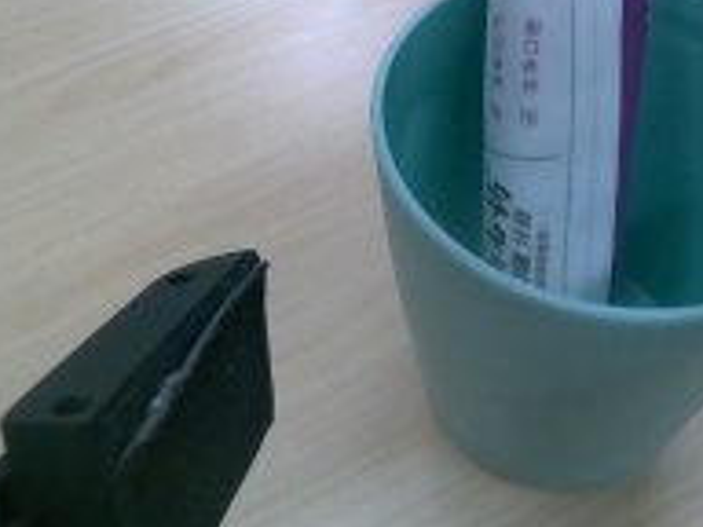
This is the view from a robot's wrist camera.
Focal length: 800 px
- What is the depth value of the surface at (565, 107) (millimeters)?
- About 141 millimeters.
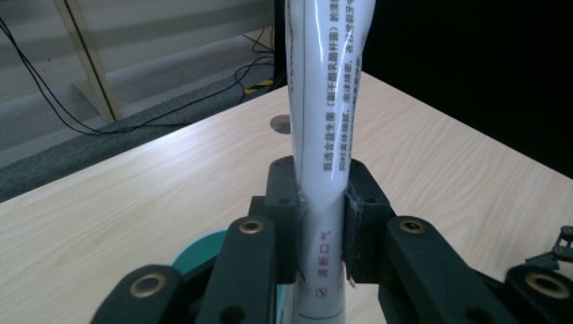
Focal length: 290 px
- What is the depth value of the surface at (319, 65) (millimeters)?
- About 77 millimeters.
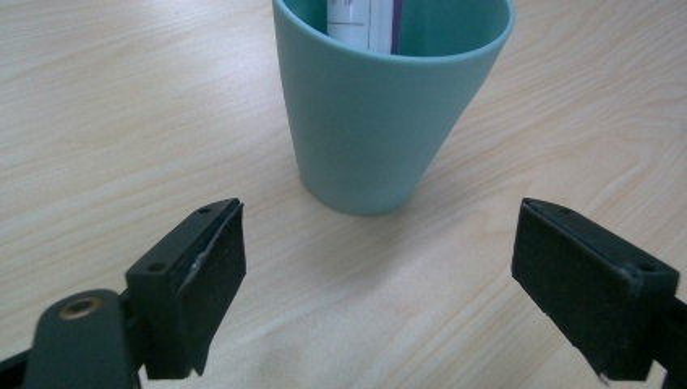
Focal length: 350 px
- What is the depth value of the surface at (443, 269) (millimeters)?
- About 176 millimeters.
